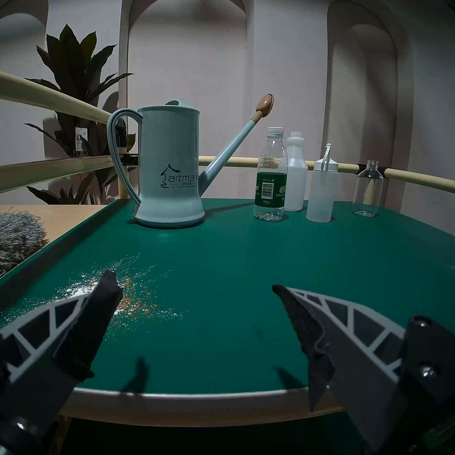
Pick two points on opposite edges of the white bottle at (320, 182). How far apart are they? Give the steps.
Real span ≈ 5.4 cm
Endpoints: (310, 181), (337, 184)
Span in pixels = √((337 − 310)² + (184 − 181)²) = 27 px
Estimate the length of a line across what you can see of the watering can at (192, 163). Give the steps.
Real span ≈ 19.9 cm
Endpoints: (189, 106), (196, 222)
Span in pixels = √((196 − 189)² + (222 − 106)²) = 116 px
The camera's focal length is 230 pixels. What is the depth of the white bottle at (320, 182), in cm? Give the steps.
Distance from the camera = focal length × real span / span in pixels = 230 × 5.4 / 27 = 46.0 cm
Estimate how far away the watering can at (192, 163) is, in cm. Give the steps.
Distance from the camera = focal length × real span / span in pixels = 230 × 19.9 / 116 = 39.5 cm
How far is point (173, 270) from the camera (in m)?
0.268
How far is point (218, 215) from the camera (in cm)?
50.7
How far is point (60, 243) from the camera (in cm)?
33.2
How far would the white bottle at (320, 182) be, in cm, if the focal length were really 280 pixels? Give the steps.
Distance from the camera = focal length × real span / span in pixels = 280 × 5.4 / 27 = 56.0 cm
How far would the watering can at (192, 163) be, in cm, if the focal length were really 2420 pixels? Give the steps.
Distance from the camera = focal length × real span / span in pixels = 2420 × 19.9 / 116 = 415.2 cm
